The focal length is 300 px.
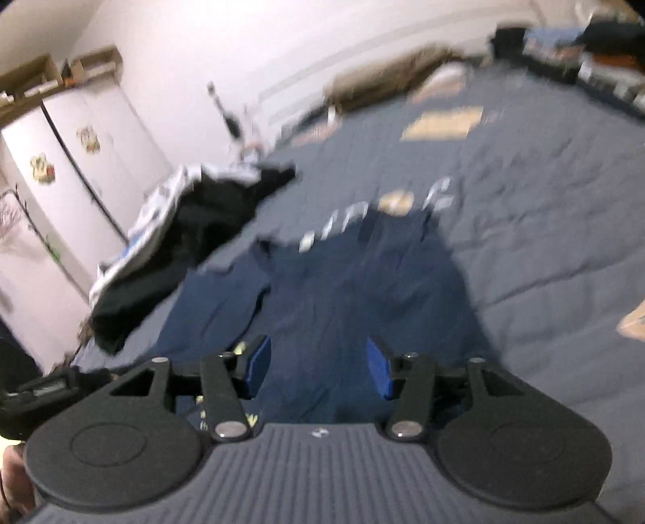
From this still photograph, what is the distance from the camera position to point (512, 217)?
0.27m

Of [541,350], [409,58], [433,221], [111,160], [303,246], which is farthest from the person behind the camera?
[111,160]

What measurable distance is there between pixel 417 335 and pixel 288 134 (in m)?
1.54

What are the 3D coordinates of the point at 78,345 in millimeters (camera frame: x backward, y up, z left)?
(-1709, -594, 1871)

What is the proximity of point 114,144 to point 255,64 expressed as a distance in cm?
126.6

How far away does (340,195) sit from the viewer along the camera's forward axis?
52.1 centimetres

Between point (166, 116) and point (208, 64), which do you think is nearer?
point (208, 64)

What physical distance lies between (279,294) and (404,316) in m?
0.17

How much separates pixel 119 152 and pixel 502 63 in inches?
99.88

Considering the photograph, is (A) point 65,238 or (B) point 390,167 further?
(A) point 65,238

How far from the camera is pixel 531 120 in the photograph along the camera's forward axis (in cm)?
41.5

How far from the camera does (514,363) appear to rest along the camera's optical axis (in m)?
0.17

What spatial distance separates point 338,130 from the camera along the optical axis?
102.6 cm

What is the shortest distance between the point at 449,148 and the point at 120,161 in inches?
90.31

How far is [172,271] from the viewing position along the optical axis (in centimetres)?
57.6

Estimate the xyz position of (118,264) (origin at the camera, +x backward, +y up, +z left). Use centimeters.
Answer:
(-56.6, 1.0, 45.1)

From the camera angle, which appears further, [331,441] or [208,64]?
[208,64]

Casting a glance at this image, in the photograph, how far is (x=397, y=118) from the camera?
81.3cm

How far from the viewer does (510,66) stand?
82.9cm

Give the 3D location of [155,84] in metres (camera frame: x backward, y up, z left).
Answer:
(-1.732, 1.431, 1.261)

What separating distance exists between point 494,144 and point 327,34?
135.2cm

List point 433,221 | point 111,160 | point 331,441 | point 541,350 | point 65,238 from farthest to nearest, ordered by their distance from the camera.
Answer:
point 111,160
point 65,238
point 433,221
point 541,350
point 331,441

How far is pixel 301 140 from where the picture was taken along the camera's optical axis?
3.964 ft
